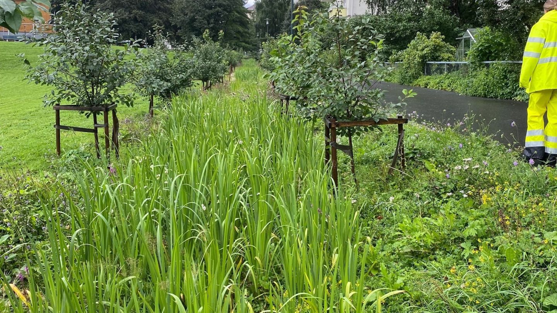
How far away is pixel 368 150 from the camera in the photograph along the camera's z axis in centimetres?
532

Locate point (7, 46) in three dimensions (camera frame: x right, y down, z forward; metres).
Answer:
(-19.58, -7.96, 32.47)

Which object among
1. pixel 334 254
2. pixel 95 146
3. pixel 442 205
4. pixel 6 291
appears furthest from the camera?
pixel 95 146

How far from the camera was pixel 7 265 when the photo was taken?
2.72 metres

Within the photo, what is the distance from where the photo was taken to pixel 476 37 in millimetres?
17188

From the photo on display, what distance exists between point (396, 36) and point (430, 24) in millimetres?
2062

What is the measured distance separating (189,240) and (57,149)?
4.09 metres

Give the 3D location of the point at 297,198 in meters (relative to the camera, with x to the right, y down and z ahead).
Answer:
(0.12, 0.28, 2.95)

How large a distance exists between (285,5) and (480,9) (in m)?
57.9

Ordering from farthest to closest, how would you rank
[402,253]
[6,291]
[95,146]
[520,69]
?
[520,69] → [95,146] → [402,253] → [6,291]

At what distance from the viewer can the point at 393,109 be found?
168 inches

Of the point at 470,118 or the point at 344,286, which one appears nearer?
the point at 344,286

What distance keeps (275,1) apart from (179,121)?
66.9 metres

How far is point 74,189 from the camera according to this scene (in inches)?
142

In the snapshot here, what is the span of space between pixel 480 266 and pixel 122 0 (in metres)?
54.3

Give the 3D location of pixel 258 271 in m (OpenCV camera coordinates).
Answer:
(-0.10, 0.56, 2.19)

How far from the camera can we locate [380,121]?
13.1 ft

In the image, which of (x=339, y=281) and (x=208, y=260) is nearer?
(x=208, y=260)

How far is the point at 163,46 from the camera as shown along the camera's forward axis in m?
9.34

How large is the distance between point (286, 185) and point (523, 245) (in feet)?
4.38

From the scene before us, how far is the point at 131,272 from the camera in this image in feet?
6.25

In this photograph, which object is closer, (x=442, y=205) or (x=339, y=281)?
(x=339, y=281)

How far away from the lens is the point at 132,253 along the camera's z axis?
79.4 inches
